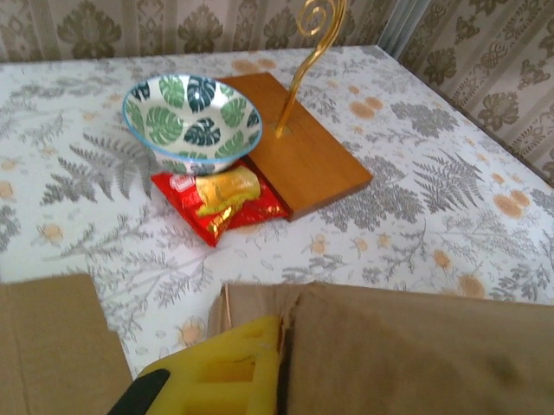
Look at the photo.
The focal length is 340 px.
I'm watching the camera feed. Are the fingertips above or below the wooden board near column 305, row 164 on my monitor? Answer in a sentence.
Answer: In the picture, the fingertips are below the wooden board near column 305, row 164.
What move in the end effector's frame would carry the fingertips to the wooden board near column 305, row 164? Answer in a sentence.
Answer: Move the gripper 2.4 cm right, 4.4 cm down and 27.4 cm forward.
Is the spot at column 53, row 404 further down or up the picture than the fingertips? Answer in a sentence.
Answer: The spot at column 53, row 404 is further down in the picture.
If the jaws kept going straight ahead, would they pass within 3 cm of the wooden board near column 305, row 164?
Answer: No
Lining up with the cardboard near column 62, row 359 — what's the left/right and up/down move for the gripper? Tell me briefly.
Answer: You'd go 12.9 cm left and 9.3 cm down.
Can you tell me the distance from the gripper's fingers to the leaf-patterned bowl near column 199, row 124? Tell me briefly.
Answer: About 30.3 cm.
